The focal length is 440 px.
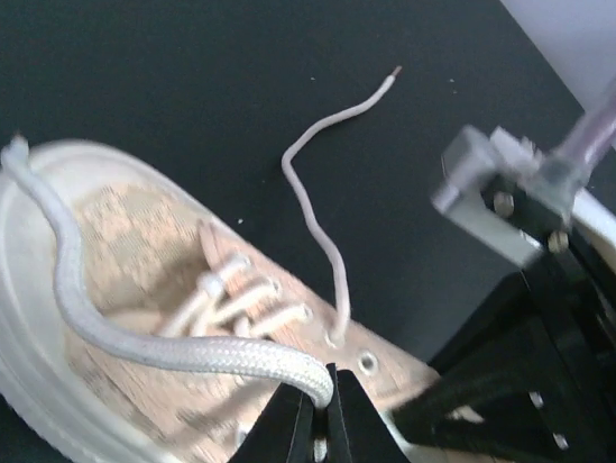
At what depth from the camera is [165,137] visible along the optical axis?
0.800 ft

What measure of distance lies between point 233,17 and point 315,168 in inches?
4.87

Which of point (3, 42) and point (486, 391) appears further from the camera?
point (3, 42)

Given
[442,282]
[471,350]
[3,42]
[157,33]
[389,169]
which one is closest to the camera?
[471,350]

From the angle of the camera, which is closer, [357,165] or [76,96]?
[76,96]

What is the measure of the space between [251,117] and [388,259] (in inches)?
4.94

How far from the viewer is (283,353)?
0.077 meters

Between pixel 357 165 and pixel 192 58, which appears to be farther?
pixel 357 165

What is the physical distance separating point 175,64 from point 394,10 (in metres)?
0.245

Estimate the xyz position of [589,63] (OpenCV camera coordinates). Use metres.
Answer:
(0.363, -0.216, 0.558)

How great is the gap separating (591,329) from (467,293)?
6.51 inches

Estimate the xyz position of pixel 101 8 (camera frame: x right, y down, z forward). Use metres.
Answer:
(-0.120, -0.130, 0.258)

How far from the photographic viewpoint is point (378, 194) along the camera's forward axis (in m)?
0.305

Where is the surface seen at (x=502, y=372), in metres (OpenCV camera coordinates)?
(0.066, 0.048, 0.147)

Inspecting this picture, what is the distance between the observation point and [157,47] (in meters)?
0.266

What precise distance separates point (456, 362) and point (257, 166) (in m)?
0.156

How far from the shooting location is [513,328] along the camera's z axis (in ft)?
0.553

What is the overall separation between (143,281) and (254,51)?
207 mm

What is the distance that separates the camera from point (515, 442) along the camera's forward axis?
6.48 inches

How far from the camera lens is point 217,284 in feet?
0.504

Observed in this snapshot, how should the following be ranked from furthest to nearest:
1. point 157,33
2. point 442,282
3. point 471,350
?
point 442,282 → point 157,33 → point 471,350

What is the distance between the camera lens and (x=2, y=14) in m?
0.228

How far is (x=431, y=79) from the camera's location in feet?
1.308
